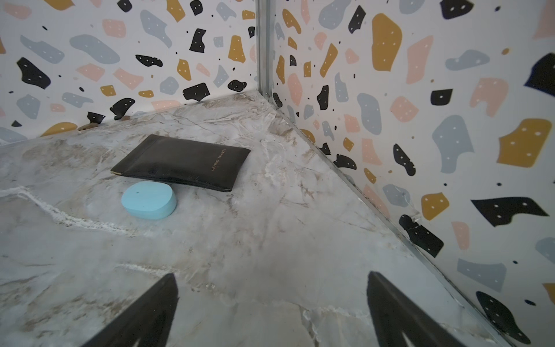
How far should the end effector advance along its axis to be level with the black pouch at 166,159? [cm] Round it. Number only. 19
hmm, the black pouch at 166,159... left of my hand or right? left
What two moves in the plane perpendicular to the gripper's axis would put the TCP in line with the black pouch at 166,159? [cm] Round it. 15 to the left and 2 down
